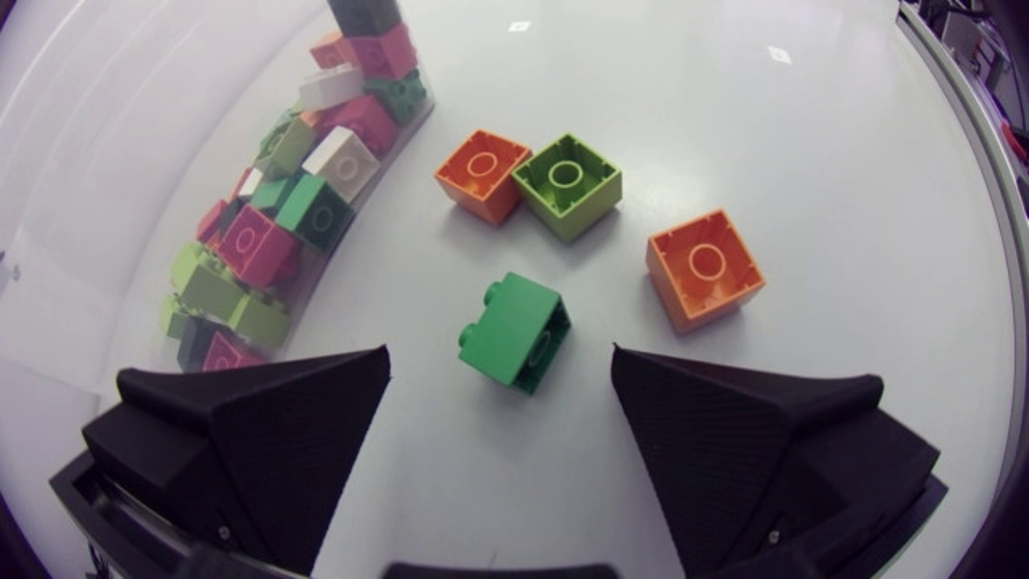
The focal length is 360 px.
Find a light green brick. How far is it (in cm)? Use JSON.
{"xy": [566, 184], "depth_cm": 14.6}
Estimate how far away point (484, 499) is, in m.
0.112
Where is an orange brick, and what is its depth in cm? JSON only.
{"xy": [481, 171], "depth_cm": 15.8}
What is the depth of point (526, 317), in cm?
10.6
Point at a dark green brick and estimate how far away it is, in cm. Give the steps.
Location: (515, 328)
Edges: (489, 378), (540, 286)
Apparent size = sqrt((540 - 489)**2 + (378 - 286)**2) = 105 px
Actual size ~ 3.1 cm
Depth = focal length * actual size / apparent size = 360 * 3.1 / 105 = 10.6 cm
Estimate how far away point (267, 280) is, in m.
0.146
